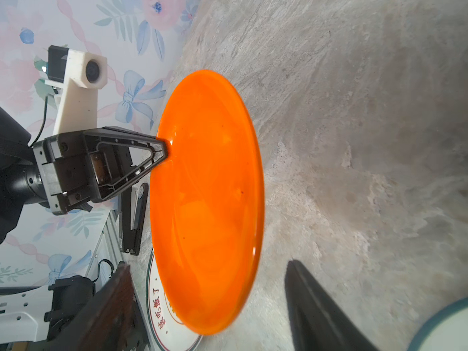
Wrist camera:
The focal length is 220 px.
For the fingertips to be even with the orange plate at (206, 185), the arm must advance 6.8 cm.
